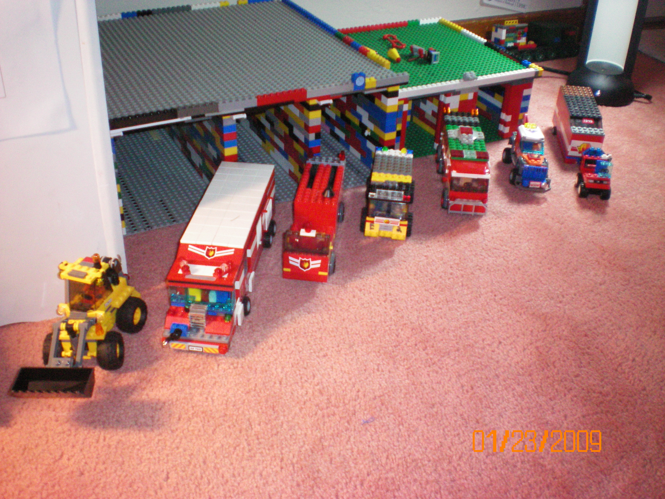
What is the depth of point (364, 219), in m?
0.880
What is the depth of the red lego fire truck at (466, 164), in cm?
98.1
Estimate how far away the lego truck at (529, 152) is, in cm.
101.4
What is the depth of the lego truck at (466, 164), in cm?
98.1
